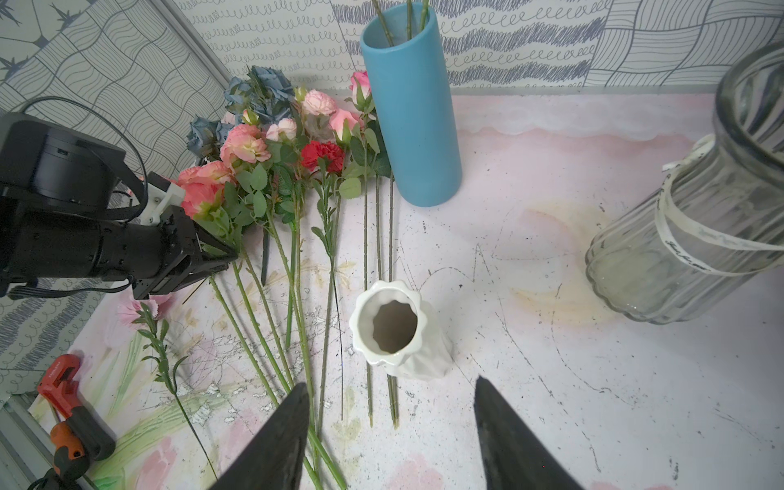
At a constant speed, which of the blue vase near (406, 68) or the red carnation would the camera reach later if heading straight for it?
[A] the red carnation [B] the blue vase
=> [A] the red carnation
Suppose the red carnation is slid to the right in the camera's view while the gripper stays still. Relative to the gripper, is the red carnation moving toward it or away from it?
[A] away from it [B] toward it
=> [B] toward it
In the OpenGL convention, where the camera looks down the negative z axis, which object has the more negative z value, the white vase near (382, 320) or the red carnation?
[A] the white vase [B] the red carnation
=> [B] the red carnation
